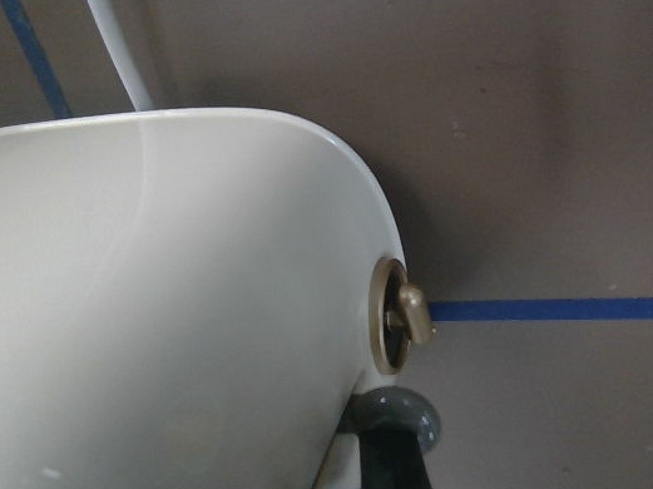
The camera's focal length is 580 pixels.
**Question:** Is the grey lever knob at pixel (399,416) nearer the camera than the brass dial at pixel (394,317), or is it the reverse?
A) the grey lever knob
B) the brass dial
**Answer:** A

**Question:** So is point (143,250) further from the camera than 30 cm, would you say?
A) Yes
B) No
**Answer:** B

